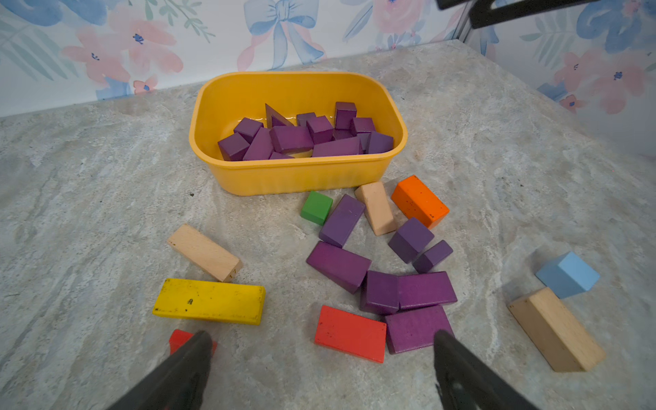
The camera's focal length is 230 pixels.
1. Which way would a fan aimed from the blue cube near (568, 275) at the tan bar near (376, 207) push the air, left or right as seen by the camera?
left
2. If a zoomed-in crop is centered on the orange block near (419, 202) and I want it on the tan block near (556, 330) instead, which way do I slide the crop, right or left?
right
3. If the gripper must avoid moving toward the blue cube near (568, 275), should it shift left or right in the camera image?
left
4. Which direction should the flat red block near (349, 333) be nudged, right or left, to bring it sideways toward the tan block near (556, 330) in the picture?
right
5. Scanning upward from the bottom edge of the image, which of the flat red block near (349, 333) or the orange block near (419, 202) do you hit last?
the orange block
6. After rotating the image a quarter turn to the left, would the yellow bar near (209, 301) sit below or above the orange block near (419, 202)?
below
